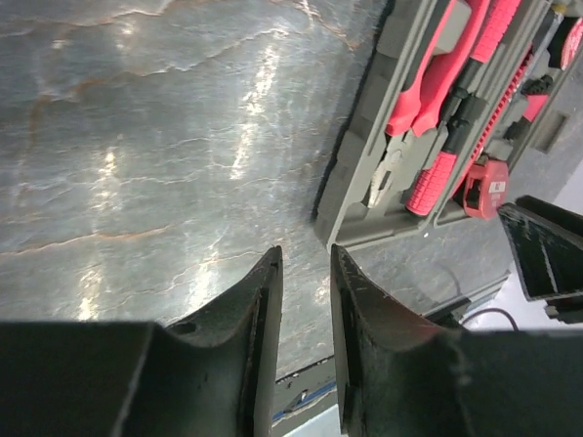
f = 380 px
Looking at this frame, should the TCP go left to align with the ribbed red grip seen at 496,26?
a) No
b) Yes
a)

fingertips to the ribbed red grip seen at 496,26, forward component along the tool axis only?
a) 40.6cm
b) 14.2cm
c) 68.7cm
d) 24.0cm
b)

Left or right: where is the tool kit relative to the jaws?
a) left
b) right
b)

Advance the TCP 30cm along its approach direction: would it remain short of the tool kit?
a) No
b) Yes
a)

